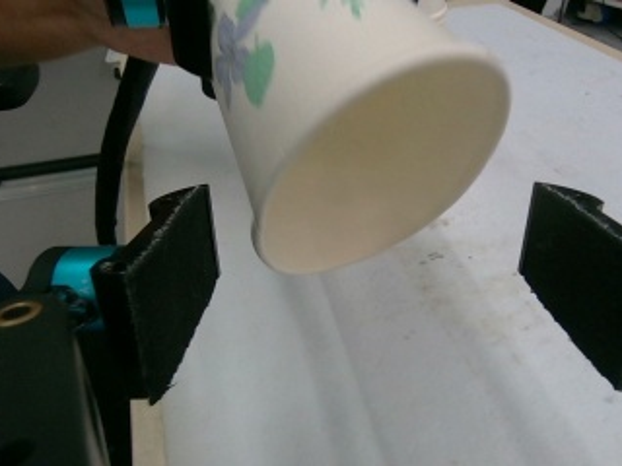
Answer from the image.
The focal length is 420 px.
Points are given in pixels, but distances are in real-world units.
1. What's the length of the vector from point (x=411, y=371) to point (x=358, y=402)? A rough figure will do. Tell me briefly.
3cm or so.
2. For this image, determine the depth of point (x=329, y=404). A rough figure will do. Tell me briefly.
Estimated at 19cm.
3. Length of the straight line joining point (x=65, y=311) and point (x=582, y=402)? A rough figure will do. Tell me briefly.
Looks like 21cm.
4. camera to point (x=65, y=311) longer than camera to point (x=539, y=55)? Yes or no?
No.
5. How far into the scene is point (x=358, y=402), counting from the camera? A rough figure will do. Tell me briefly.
Approximately 19cm.
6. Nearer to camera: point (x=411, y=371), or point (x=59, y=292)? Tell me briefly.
Point (x=59, y=292) is the nearer one.
